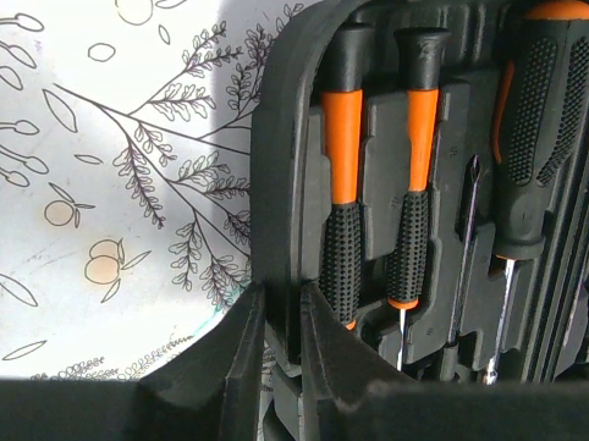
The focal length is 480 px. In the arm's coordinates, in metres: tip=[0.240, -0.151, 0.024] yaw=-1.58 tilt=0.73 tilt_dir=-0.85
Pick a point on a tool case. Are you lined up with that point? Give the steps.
Tool case: at (560, 335)
Where the gripper would land if lowered vertically: (254, 271)
Error right in the picture: about 0.162 m
Error up in the picture: about -0.071 m
Picture right, in the arm's axes = (cos(yaw), sin(yaw)) = (cos(-1.58), sin(-1.58)) = (-0.009, -1.000)
Picture up, in the arm's axes = (-sin(yaw), cos(yaw)) = (1.000, -0.009)
Move = error right * picture right + error up * picture up = 0.162 * (-0.009, -1.000) + (-0.071) * (1.000, -0.009) = (-0.072, -0.161) m
Target = tip + move = (0.240, -0.151) + (-0.072, -0.161) = (0.168, -0.312) m
Length of the move = sqrt((-0.072)^2 + (-0.161)^2) = 0.176 m
Lined up (within 0.02 m)? 0.176 >= 0.02, so no
